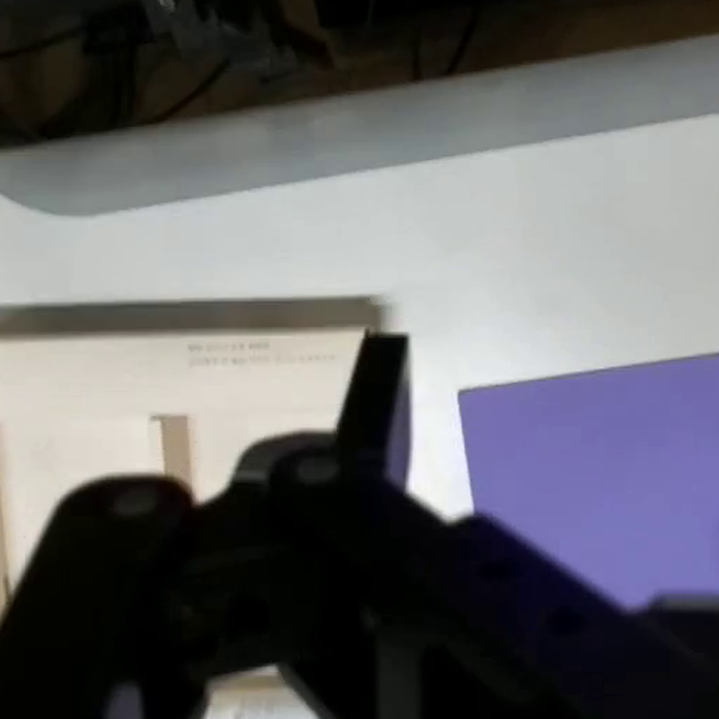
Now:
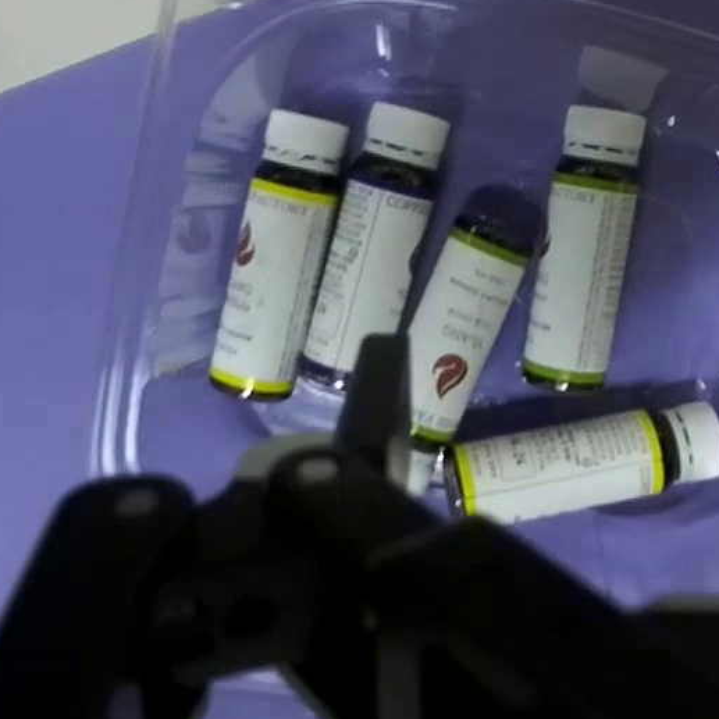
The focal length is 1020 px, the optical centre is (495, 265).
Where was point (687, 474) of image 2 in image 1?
out of view
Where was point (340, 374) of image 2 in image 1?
out of view
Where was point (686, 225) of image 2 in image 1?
out of view
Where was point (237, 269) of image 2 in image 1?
out of view
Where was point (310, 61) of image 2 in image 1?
out of view
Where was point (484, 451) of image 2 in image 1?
out of view
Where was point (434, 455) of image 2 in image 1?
out of view
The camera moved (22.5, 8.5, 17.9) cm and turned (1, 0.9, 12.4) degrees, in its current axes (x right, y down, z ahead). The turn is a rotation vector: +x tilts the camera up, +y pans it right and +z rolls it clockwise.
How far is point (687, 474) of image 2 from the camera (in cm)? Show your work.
Same point in image 1: out of view, so can't triangulate
Depth by eye ≈ 29.3 cm
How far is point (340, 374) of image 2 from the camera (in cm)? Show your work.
Same point in image 1: out of view, so can't triangulate
Depth by eye ≈ 28.2 cm
